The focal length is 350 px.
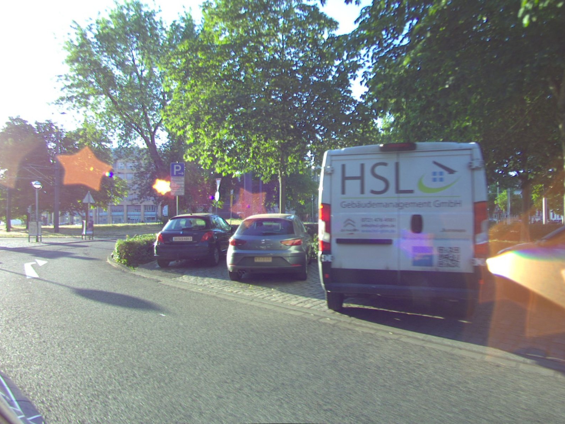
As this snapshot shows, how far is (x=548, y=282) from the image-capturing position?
5076 mm

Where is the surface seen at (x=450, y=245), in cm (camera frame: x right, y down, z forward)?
(196, 37, 409)

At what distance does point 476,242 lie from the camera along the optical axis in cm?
403

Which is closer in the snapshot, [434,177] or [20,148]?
[434,177]

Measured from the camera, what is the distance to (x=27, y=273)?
384 inches

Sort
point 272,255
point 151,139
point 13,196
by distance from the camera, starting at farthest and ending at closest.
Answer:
point 13,196 > point 151,139 > point 272,255

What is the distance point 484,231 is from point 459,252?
363 mm

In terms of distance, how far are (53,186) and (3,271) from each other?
33.3 m

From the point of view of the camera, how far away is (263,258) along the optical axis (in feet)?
23.4

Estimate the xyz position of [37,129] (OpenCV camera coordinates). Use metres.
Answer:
(-29.69, -9.69, 43.03)

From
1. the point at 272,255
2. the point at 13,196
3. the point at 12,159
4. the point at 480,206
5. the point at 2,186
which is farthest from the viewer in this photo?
the point at 13,196

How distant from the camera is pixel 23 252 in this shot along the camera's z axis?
1637 centimetres

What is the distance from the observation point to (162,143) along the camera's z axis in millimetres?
39807

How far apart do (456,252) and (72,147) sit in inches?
2034

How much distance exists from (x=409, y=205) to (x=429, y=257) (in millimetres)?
642

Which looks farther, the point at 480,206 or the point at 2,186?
the point at 2,186

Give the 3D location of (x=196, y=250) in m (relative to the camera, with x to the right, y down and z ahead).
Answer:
(-2.26, 1.00, 9.37)

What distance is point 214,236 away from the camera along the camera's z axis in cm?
972

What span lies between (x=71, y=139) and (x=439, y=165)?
5043 centimetres

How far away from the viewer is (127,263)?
10.5m

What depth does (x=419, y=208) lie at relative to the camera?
423 centimetres

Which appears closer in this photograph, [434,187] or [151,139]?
[434,187]

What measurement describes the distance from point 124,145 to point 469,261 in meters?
36.3
